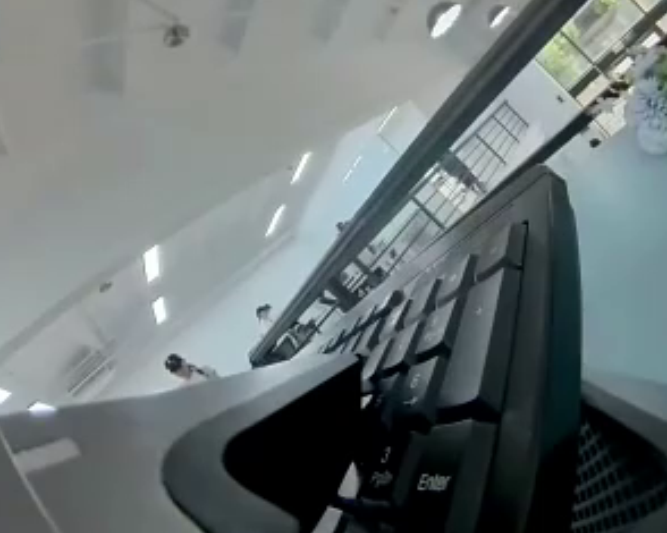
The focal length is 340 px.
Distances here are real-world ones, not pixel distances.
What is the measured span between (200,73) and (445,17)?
2.83m

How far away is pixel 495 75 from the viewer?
1.769 ft

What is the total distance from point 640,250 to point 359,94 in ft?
16.50

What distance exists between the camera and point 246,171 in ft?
11.39

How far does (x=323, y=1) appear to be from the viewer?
11.521ft

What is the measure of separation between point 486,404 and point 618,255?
10.23 inches

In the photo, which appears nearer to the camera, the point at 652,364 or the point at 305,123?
the point at 652,364

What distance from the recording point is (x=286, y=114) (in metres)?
3.90

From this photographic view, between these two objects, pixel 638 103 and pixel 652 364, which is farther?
pixel 638 103

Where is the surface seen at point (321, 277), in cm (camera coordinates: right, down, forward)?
(-5.0, 4.5, 140.2)

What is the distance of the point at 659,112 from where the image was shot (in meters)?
0.21

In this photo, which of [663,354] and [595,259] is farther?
[595,259]

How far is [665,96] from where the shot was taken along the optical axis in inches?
7.88

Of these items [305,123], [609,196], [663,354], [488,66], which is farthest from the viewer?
[305,123]

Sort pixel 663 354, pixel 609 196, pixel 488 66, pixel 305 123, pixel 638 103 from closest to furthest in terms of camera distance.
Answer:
1. pixel 663 354
2. pixel 638 103
3. pixel 609 196
4. pixel 488 66
5. pixel 305 123

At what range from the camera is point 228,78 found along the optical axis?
363.2 centimetres

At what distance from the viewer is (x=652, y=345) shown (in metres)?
0.15

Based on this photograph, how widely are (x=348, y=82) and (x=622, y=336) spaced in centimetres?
507.9

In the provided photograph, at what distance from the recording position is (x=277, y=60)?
13.003ft

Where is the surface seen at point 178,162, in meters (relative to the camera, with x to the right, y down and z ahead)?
(-1.486, -0.907, 3.181)

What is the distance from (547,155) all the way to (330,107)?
4112 mm

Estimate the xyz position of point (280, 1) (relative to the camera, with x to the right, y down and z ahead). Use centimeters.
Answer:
(-76.9, -281.5, 319.7)

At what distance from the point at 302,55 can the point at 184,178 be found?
7.679ft
